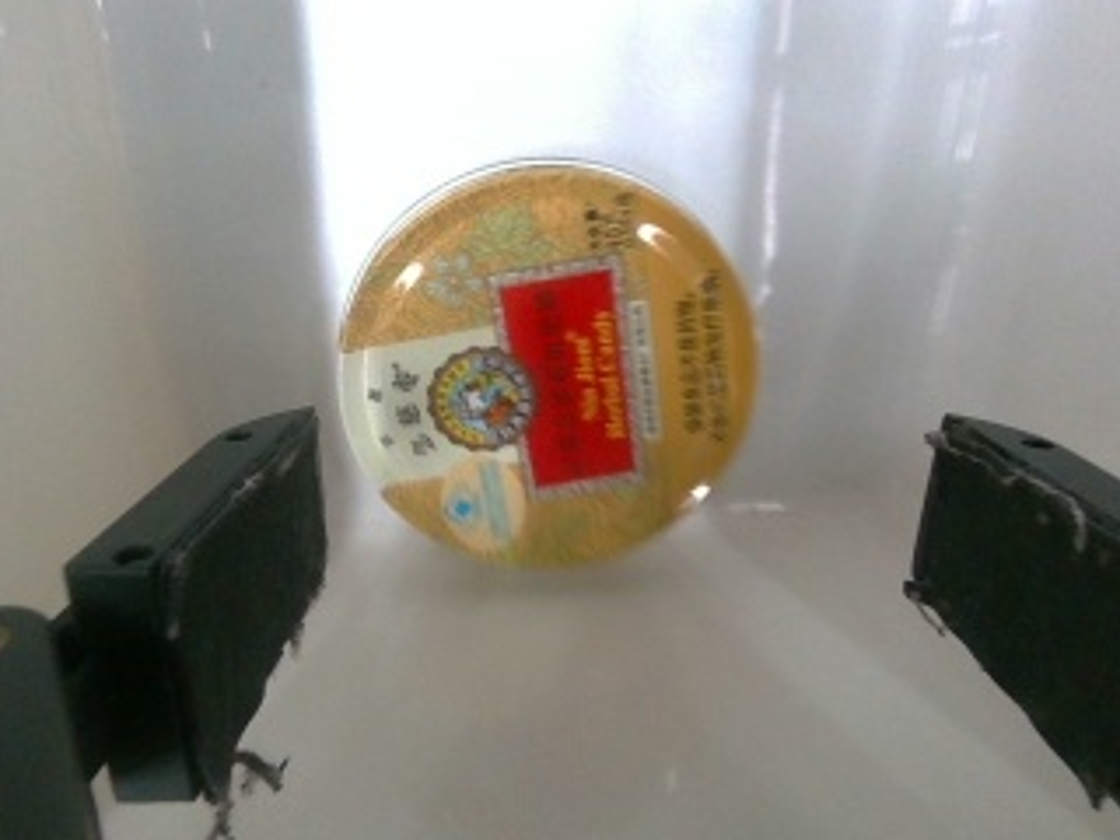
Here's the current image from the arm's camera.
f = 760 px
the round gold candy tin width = 7 centimeters.
